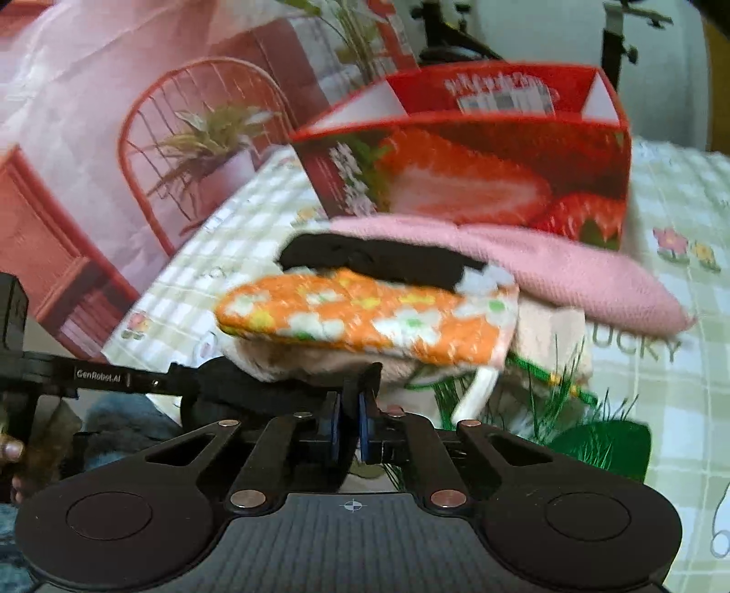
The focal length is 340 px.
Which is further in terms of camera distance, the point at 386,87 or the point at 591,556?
the point at 386,87

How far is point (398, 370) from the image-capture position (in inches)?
8.31

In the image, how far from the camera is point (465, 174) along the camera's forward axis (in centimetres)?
23.9

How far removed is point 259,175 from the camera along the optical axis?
64.9cm

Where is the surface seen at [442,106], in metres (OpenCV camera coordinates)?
(0.128, -0.293, 0.393)

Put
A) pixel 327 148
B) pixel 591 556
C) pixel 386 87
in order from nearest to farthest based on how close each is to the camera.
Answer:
pixel 591 556 < pixel 327 148 < pixel 386 87

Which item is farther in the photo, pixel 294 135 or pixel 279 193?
pixel 279 193

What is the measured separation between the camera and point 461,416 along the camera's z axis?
0.450 feet

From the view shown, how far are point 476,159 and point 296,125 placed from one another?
656 mm

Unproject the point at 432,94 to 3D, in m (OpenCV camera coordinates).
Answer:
(0.115, -0.309, 0.386)

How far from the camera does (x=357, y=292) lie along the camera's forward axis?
0.225 metres

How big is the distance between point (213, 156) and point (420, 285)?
0.618 meters

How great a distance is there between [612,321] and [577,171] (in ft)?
0.346

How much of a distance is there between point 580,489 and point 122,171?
744 mm

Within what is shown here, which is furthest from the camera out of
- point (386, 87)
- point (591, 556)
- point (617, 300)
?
point (386, 87)

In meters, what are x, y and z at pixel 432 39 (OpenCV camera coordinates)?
(0.280, -0.939, 0.833)

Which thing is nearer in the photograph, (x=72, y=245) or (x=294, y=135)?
(x=294, y=135)

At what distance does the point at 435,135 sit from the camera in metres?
0.225

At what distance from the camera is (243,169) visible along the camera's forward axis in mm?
691

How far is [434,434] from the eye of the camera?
0.083m

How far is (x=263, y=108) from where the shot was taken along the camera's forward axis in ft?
2.143

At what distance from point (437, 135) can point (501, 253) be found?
4.02 inches

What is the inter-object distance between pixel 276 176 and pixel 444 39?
811 mm
